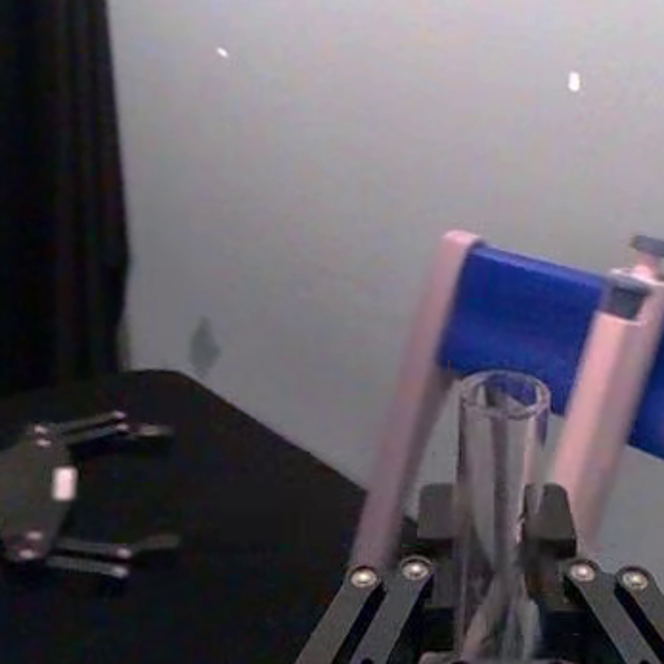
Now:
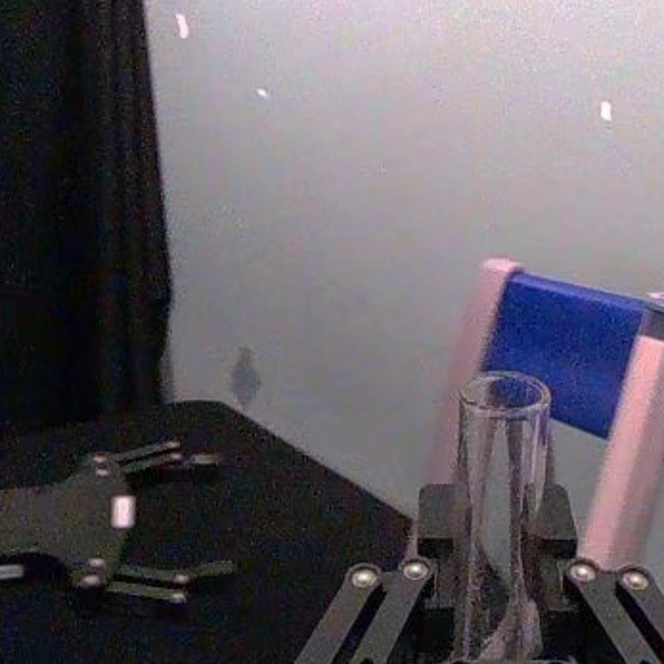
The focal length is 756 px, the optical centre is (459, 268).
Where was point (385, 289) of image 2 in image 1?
[345, 260]
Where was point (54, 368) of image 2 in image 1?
[3, 334]
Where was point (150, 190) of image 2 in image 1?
[105, 152]
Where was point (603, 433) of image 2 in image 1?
[560, 410]
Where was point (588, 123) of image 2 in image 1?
[555, 94]
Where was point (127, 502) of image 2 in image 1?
[68, 474]
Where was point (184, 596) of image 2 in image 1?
[127, 570]
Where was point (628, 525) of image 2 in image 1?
[582, 506]
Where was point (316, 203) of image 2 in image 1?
[276, 170]
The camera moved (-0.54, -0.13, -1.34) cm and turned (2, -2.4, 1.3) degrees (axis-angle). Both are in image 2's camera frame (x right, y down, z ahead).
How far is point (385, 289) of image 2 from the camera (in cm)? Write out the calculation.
Same point in image 1: (345, 260)
Lens distortion: small
Without the rotation = (345, 260) rotated by (-2, 2.4, -1.3) degrees = (377, 289)
Shift in x = 377 - 385 = -8 px, too small to triangulate
Depth by eye ≈ 67.6 cm
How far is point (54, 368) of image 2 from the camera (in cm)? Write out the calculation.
Same point in image 1: (3, 334)
Lens distortion: small
Without the rotation = (3, 334) rotated by (-2, 2.4, -1.3) degrees = (45, 369)
Shift in x = 45 - 54 = -9 px, too small to triangulate
Depth by eye ≈ 98.2 cm
